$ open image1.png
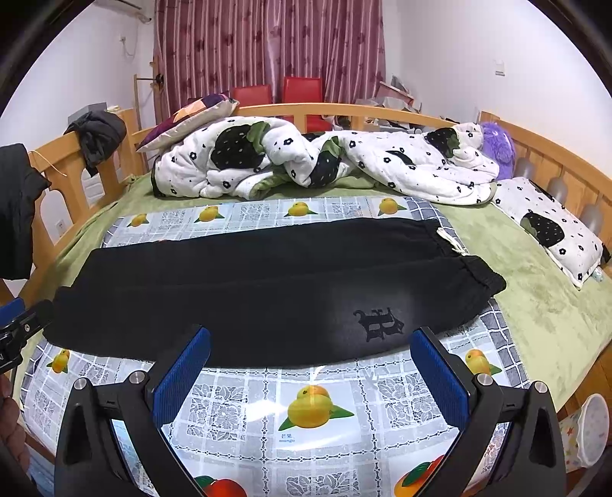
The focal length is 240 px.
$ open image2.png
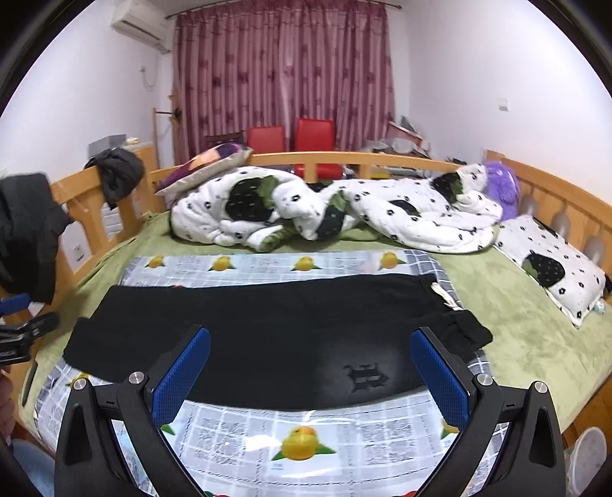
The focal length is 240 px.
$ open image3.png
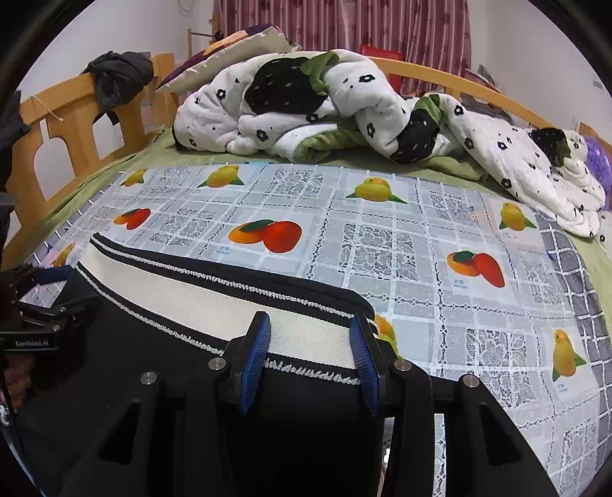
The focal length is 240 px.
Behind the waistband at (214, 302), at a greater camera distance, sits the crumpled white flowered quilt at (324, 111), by 238 millimeters.
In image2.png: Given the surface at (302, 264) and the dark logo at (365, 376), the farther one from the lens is the surface at (302, 264).
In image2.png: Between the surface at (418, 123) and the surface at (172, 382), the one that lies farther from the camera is the surface at (418, 123).
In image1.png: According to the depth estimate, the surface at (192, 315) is 331 millimeters from the camera.
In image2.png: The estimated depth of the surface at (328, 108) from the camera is 2050 millimeters.
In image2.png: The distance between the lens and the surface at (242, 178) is 745 millimeters.
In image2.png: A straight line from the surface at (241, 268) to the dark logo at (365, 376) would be 456 millimeters long.
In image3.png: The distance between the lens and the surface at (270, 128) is 393 millimeters.
